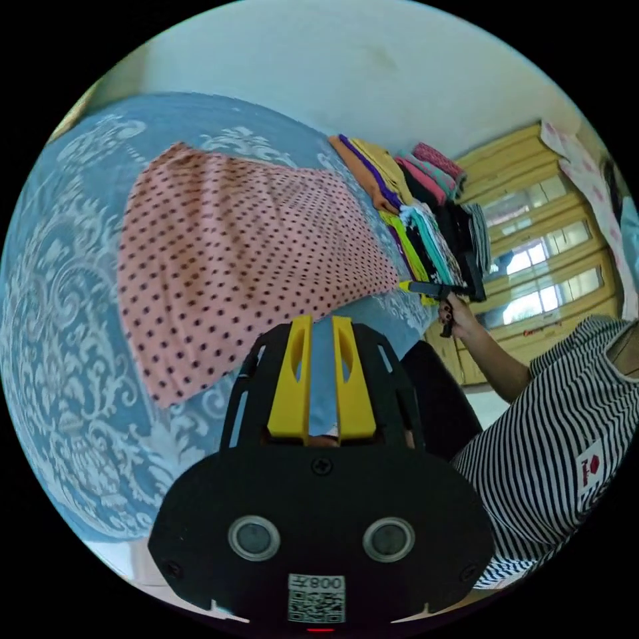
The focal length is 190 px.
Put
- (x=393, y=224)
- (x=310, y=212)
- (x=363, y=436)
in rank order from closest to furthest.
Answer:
(x=363, y=436) < (x=310, y=212) < (x=393, y=224)

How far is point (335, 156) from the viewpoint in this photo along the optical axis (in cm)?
67.3

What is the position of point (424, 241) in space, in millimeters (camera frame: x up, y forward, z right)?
(358, 686, 440)

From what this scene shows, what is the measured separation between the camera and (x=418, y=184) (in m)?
0.93

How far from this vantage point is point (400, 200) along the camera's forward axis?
2.392 feet

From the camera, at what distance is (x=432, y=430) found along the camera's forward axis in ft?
1.49

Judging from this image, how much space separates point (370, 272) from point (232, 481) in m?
0.54

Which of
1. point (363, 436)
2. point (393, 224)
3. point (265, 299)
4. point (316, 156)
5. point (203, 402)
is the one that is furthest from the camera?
point (393, 224)

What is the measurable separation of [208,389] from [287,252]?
0.892 feet

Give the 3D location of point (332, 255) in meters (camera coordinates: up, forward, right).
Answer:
(0.164, 0.425, 0.025)

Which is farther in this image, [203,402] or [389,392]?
[203,402]

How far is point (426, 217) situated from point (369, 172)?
1.085 ft

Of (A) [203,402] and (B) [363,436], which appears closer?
(B) [363,436]

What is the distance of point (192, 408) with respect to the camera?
18.9 centimetres

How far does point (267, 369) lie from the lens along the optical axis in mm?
84

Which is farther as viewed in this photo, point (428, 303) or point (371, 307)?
point (428, 303)

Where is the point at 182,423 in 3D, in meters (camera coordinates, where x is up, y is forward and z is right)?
(-0.123, 0.174, -0.174)

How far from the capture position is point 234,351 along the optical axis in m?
0.23

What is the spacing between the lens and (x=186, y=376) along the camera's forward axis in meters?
0.19

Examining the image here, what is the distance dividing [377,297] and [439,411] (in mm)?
412

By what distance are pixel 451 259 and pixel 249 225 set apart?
2.577 feet

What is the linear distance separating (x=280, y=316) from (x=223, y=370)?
4.63 inches

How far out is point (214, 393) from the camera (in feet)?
0.70
